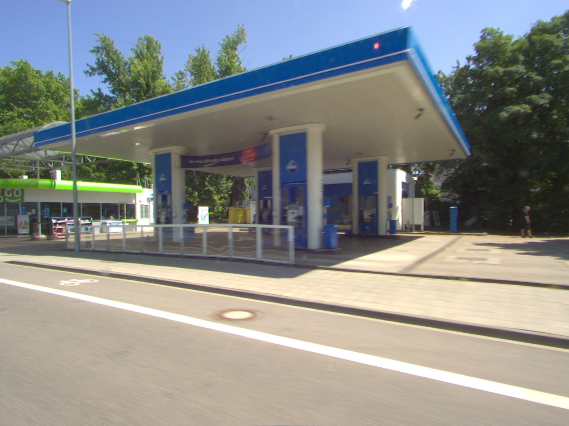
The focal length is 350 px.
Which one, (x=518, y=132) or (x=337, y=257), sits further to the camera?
(x=518, y=132)

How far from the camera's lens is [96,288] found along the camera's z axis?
25.6ft

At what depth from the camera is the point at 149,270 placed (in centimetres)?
973

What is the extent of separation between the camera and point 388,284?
7319mm

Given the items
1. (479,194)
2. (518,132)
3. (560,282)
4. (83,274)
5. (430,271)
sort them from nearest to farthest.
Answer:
(560,282), (430,271), (83,274), (518,132), (479,194)

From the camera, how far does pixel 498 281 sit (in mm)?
6947

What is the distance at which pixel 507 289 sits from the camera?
21.5ft

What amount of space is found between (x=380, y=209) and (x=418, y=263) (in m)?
10.8

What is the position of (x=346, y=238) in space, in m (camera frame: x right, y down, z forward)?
(3.81, 1.48, 21.49)

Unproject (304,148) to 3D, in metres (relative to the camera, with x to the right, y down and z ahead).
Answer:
(0.77, -2.37, 13.46)

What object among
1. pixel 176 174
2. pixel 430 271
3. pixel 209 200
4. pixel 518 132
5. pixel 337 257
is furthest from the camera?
pixel 209 200

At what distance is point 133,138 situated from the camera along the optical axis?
15.3 m

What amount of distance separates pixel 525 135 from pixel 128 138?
79.9 ft

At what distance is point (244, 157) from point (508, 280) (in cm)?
1088

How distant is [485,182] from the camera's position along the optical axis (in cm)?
2679

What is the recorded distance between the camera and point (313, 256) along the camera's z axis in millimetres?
12368

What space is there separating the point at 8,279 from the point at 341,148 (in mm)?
14656

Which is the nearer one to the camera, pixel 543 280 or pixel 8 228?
pixel 543 280

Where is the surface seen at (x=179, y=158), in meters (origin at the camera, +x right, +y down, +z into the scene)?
(-5.21, -2.62, 17.32)

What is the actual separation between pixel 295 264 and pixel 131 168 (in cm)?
3087

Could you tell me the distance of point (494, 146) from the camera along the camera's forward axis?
29.8 m

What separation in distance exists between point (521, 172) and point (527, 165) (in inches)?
23.6

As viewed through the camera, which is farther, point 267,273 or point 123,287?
point 267,273
